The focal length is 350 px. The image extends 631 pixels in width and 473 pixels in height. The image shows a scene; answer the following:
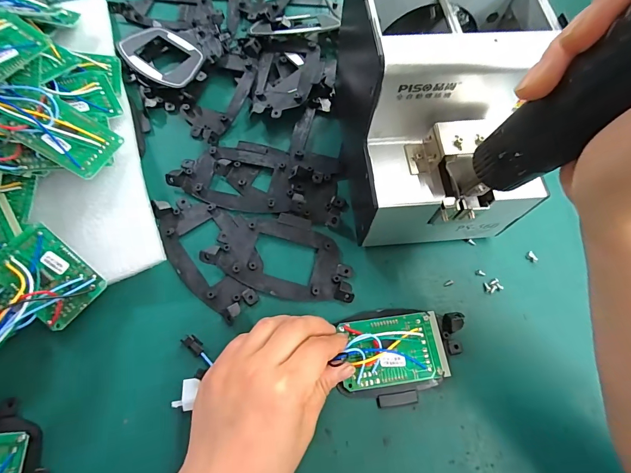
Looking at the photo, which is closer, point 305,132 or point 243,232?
point 243,232

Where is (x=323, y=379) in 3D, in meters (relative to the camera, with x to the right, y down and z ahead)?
(0.006, 0.098, 0.242)

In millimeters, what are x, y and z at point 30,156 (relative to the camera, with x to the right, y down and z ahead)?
(-231, -65, 286)

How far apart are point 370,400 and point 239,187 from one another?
21.2 cm

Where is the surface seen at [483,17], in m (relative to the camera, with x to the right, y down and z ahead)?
(0.129, -0.169, 0.272)

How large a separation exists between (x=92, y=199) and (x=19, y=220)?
5.6 cm

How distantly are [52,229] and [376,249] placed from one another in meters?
0.264

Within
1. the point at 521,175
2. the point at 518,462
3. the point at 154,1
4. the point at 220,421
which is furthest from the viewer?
the point at 154,1

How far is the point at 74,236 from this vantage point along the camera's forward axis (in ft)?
0.920

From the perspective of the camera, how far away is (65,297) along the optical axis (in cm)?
26.1

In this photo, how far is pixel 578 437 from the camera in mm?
263

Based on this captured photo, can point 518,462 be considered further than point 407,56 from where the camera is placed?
Yes

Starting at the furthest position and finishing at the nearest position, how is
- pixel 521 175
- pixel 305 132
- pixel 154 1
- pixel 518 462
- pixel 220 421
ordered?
pixel 154 1
pixel 305 132
pixel 518 462
pixel 220 421
pixel 521 175

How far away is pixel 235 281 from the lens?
0.293 metres

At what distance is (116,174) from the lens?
0.306m

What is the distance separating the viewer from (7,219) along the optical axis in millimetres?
280

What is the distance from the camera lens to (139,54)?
1.278ft

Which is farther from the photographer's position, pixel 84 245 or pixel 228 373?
pixel 84 245

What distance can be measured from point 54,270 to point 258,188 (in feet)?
0.568

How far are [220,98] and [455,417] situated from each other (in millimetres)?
362

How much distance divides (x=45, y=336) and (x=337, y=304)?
0.225 m

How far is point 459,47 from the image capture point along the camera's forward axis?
0.701ft

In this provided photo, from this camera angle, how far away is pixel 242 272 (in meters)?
0.297
